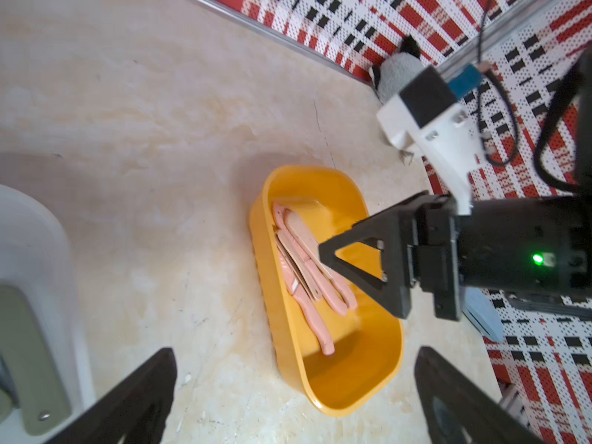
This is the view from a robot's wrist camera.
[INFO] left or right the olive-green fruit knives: Left.
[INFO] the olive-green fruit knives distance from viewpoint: 16.9 centimeters.
